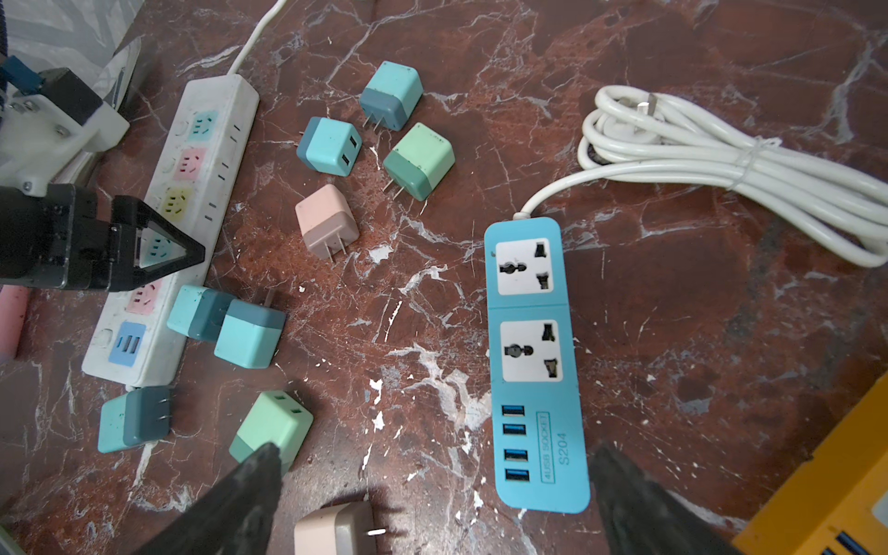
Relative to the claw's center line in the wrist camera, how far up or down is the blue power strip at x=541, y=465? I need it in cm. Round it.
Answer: Nudge it 7cm down.
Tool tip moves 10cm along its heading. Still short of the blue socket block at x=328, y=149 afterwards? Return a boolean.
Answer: true
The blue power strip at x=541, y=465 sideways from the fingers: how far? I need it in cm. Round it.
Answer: Probably 6cm right.
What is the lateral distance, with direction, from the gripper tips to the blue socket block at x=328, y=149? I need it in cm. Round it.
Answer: 10cm left.
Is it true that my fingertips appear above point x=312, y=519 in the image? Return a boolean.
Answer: True.
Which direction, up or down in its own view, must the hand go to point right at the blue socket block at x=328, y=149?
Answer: Up.
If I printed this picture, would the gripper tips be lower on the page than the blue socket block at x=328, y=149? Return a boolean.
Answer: True.
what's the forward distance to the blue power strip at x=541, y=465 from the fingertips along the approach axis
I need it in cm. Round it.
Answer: About 5cm, forward only.
